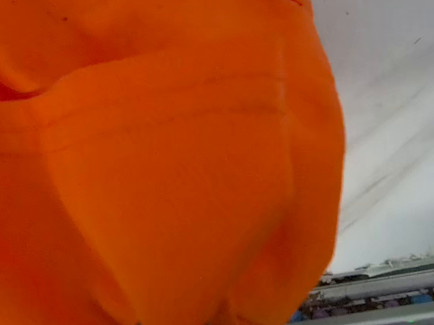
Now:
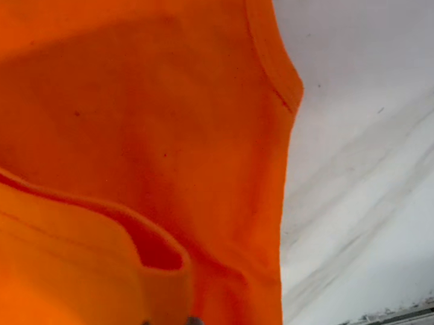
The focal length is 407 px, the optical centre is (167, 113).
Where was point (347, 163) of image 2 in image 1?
[376, 98]
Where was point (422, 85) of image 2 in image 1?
out of view
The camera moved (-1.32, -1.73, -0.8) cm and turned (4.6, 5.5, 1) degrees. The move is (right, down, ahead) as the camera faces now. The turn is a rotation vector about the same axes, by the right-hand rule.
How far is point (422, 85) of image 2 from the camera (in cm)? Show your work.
Same point in image 1: out of view, so can't triangulate
Depth ≈ 22.4 cm
